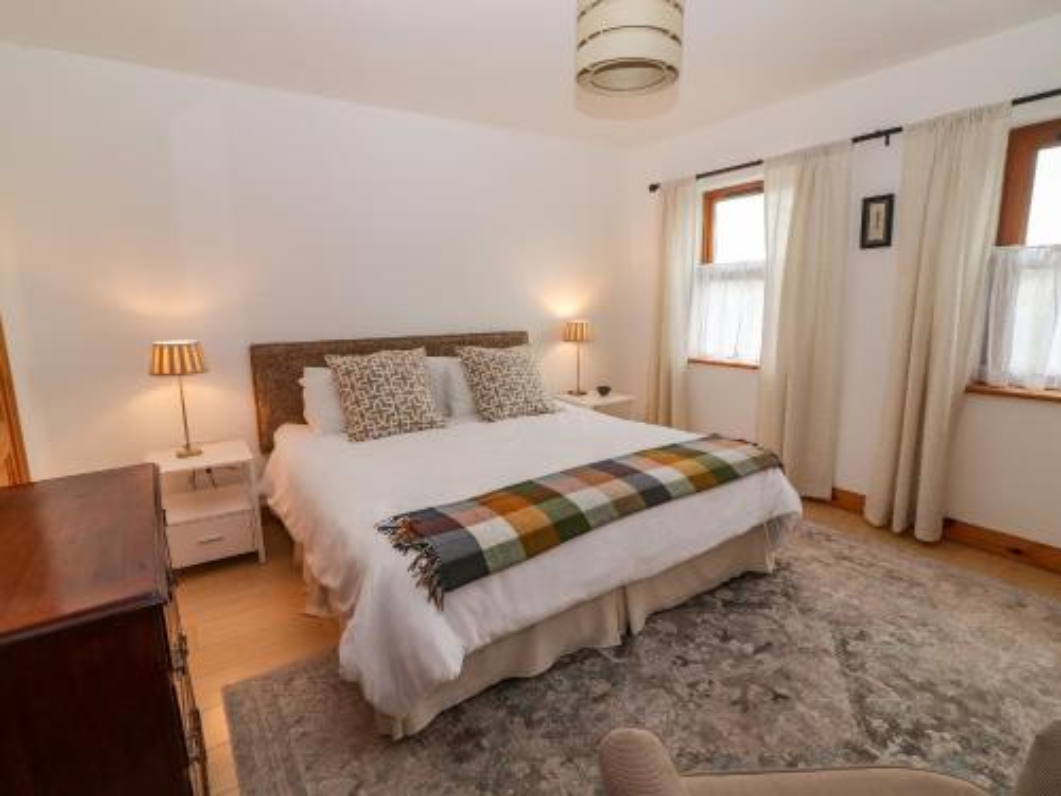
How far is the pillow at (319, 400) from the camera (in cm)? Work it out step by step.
Endpoints: (318, 367), (326, 434)
True size ≈ 36.3 cm
Size in the image = √((326 − 318)² + (434 − 367)²) = 67 px
Focal length ≈ 560 px
Distance from the camera = focal length × true size / size in the image = 560 × 36.3 / 67 = 303.4 cm
